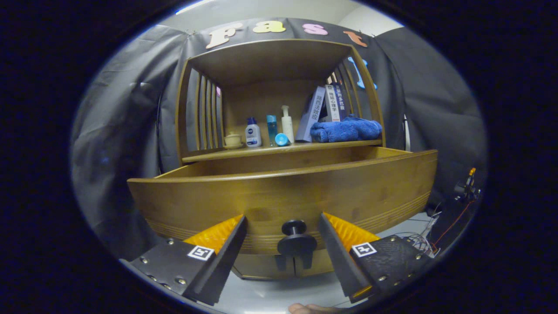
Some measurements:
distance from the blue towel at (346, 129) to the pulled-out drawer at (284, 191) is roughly 25.3 cm
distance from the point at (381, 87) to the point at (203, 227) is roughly 114.9 cm
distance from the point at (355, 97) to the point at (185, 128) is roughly 54.3 cm
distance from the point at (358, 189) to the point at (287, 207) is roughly 8.5 cm
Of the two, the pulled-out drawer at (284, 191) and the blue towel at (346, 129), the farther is the blue towel.
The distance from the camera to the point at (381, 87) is 65.0 cm.
